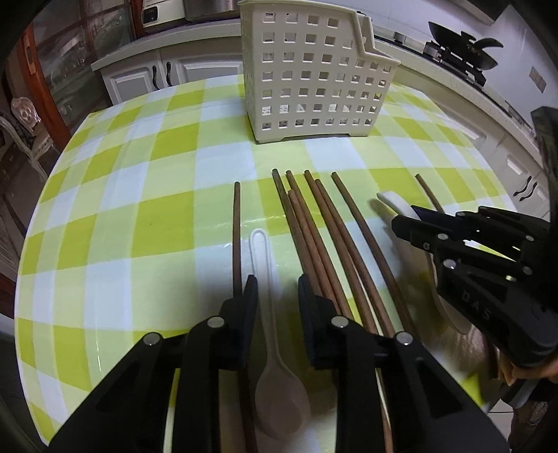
Q: Compute the depth of the spot at pixel (170, 197) in camera coordinates. (Unit: cm) Answer in JSON.
A: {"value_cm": 17.5}
Q: Tell me the distance from the viewpoint to the spot at pixel (118, 154). (Unit: cm) Answer in JSON.
A: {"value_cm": 20.9}
Q: Work out whether the spot at pixel (374, 140) or the spot at pixel (342, 55) is the more distant one. Answer in JSON.
A: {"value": "spot at pixel (374, 140)"}
